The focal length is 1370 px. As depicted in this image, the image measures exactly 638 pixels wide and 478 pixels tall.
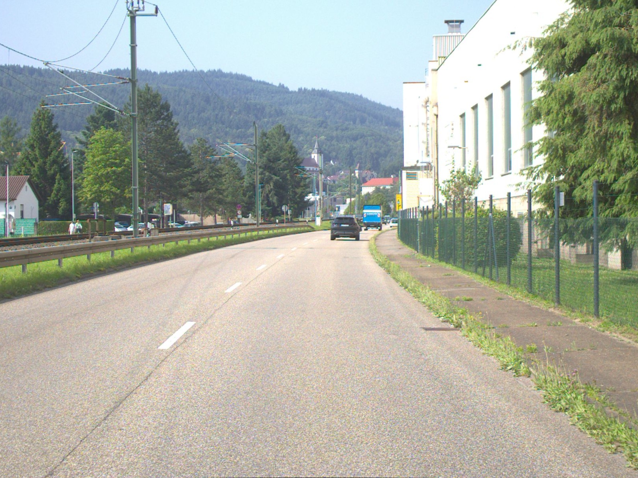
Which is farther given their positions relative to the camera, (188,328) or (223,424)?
(188,328)

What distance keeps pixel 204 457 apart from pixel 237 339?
331 inches

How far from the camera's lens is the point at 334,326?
19.5 m

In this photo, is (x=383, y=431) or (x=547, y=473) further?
(x=383, y=431)

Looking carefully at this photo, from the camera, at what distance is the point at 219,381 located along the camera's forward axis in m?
12.7

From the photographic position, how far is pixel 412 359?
48.7 ft

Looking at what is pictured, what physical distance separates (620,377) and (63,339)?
7.22 metres

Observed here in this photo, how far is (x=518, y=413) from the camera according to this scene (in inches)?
429

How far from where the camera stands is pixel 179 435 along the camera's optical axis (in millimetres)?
9532

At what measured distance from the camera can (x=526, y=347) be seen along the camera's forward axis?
1518 cm

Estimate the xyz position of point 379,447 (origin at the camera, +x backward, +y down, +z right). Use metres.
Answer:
(-9.16, 1.39, 0.40)

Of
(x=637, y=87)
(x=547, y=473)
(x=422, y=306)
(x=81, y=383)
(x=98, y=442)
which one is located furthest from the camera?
(x=422, y=306)

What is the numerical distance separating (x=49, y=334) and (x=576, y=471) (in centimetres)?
1032

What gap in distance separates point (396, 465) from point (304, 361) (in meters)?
6.18

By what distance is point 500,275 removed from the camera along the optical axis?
2884cm

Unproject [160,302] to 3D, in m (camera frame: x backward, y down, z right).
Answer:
(-23.97, 1.11, -2.79)

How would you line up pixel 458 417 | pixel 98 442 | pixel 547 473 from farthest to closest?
pixel 458 417, pixel 98 442, pixel 547 473

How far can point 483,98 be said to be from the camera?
239 ft

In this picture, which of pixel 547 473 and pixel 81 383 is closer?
pixel 547 473

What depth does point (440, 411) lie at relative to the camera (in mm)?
10921

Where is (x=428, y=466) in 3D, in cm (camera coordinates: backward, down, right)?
(-840, 139, 67)

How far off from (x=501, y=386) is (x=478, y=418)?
6.79 feet

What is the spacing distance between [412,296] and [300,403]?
50.7 ft
